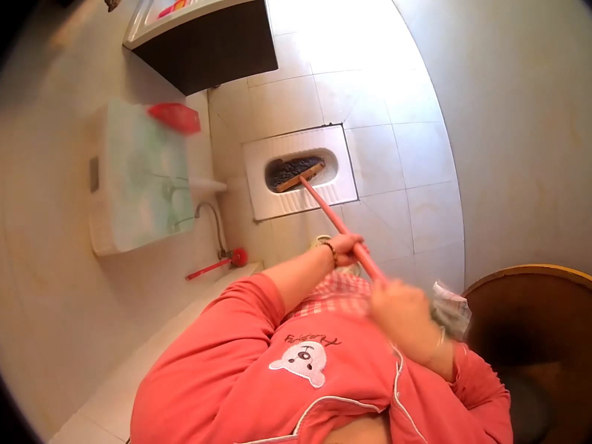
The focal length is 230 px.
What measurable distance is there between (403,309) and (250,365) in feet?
0.71

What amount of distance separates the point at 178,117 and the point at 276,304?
0.68 metres

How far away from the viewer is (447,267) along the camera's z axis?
4.128 feet

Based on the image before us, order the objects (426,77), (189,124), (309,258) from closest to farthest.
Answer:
(309,258)
(189,124)
(426,77)

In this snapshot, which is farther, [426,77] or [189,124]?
[426,77]

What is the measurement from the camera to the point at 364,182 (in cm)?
126.3

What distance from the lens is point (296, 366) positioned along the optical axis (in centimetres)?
16.4

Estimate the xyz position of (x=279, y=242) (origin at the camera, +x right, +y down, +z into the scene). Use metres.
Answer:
(-0.098, 0.118, 1.338)

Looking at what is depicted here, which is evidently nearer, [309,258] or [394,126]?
[309,258]

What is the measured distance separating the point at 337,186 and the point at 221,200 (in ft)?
2.31

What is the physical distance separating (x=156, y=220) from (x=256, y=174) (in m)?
0.85

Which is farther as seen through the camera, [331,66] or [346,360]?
[331,66]

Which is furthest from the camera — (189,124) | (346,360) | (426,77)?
(426,77)

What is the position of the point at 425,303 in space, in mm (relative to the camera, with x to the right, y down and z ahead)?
(175, 113, 260)

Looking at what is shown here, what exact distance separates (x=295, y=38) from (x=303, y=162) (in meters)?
0.90

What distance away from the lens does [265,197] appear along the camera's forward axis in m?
1.34

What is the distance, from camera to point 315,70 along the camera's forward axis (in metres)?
1.21

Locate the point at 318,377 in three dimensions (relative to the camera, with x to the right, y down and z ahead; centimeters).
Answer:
(1.7, 13.3, 16.2)

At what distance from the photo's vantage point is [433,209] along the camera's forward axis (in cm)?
124.0

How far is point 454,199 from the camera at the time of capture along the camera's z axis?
121.9cm

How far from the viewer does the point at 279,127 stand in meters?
1.28

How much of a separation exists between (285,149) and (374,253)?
810 mm

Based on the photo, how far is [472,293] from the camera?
95.7 cm
